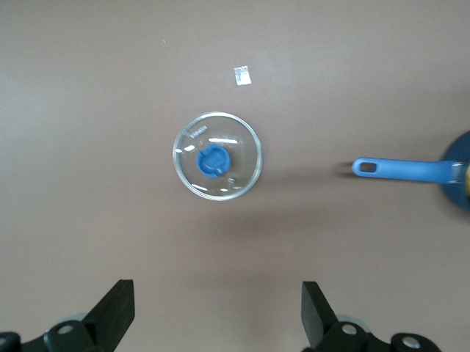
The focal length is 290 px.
Measured from the fingertips, the lid at (x=217, y=156) is 36 centimetres away.
The gripper-frame move from the fingertips to the handle at (x=404, y=169) is 26 centimetres to the right, 5 centimetres up and 27 centimetres forward.
